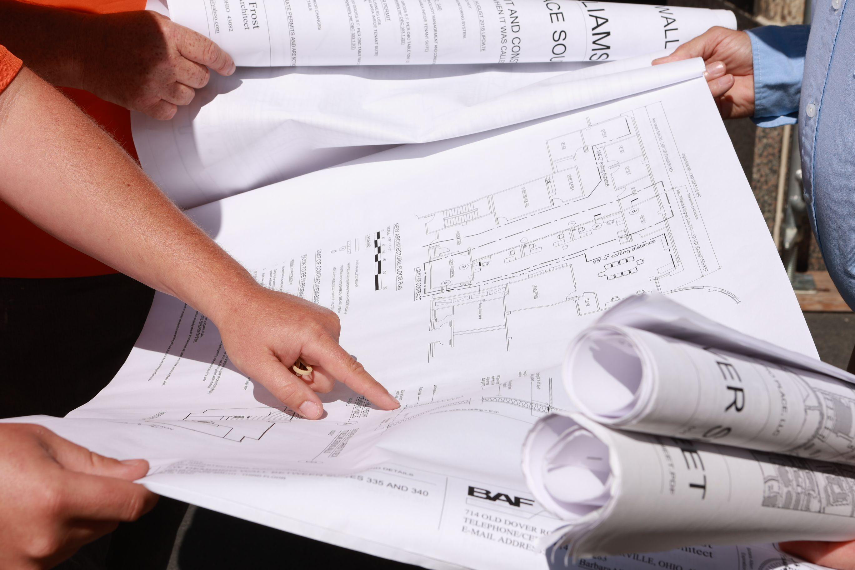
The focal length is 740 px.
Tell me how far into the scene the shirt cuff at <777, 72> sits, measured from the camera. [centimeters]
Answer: Roughly 77.4 cm
